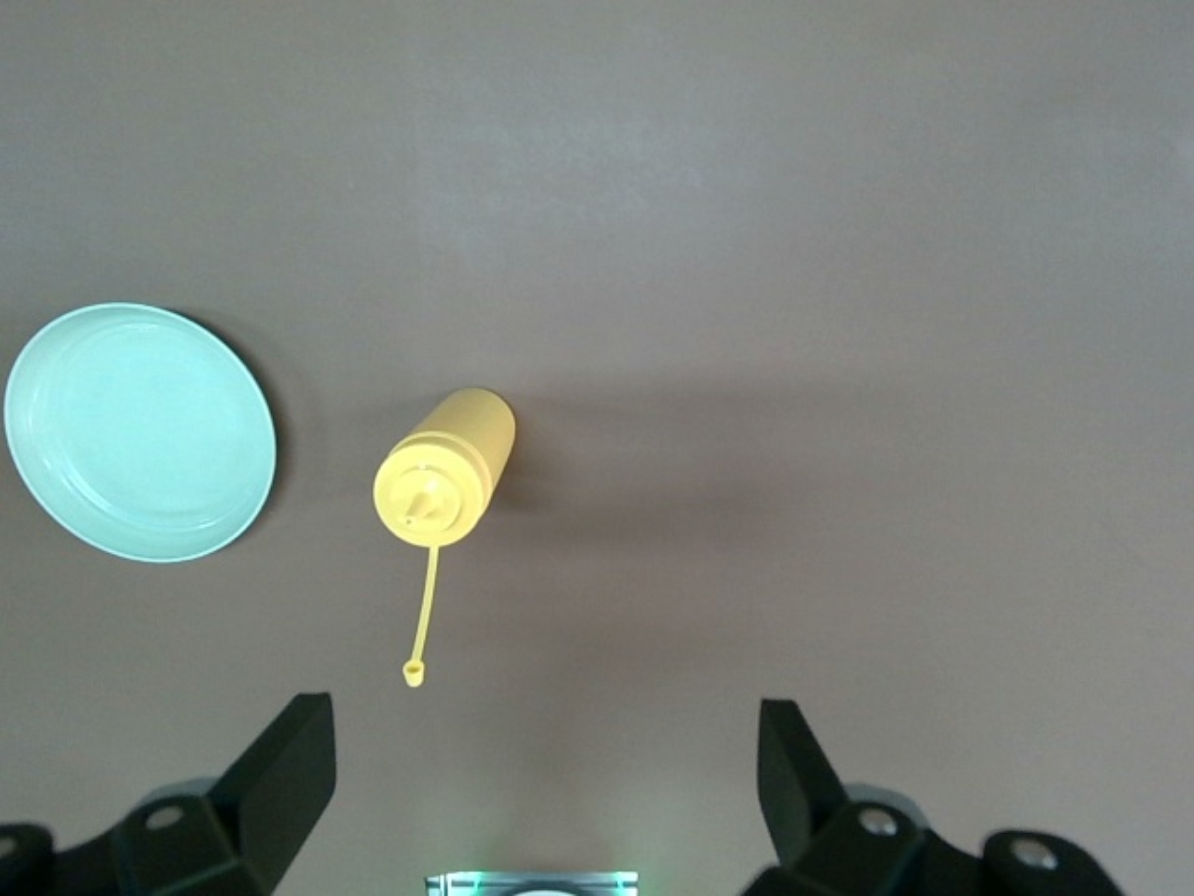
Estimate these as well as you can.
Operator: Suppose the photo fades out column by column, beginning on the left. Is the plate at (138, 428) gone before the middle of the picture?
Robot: yes
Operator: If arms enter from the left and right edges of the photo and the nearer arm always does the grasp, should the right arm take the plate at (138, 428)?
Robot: no
